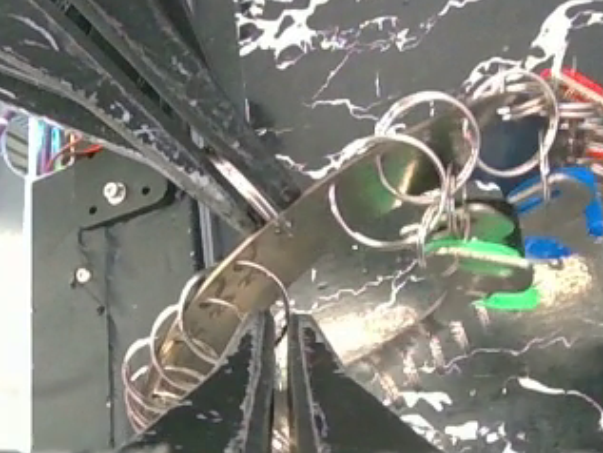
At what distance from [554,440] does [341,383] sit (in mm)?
247

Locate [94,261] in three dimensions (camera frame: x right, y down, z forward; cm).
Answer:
(-12.6, 2.1, 45.2)

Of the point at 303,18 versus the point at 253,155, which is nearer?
the point at 253,155

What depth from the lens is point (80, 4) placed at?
0.394ft

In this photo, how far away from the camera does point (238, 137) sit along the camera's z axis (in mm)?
133

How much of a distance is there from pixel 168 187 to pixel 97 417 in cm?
13.7

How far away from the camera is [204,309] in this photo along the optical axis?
0.150m

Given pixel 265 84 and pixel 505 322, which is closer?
pixel 505 322

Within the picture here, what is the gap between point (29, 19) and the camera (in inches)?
4.64

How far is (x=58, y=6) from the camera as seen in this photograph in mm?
121

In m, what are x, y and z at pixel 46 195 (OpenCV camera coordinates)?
(-0.168, -0.021, 0.489)

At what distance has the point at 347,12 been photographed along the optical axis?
1.430 ft

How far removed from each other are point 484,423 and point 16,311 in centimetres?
30.1

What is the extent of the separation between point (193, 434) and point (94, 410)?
359mm

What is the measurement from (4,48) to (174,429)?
0.069 metres

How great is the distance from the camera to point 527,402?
32.7 cm

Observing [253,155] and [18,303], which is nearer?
[253,155]

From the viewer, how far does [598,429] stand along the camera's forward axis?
1.022ft

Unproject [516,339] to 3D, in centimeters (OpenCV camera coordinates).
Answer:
(9.7, 5.1, 33.7)

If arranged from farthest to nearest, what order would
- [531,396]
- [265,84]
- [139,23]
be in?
1. [265,84]
2. [531,396]
3. [139,23]

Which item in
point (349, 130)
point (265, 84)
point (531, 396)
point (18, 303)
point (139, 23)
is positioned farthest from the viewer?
point (18, 303)

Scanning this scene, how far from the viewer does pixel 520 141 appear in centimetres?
16.0

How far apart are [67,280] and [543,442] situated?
28.9 centimetres
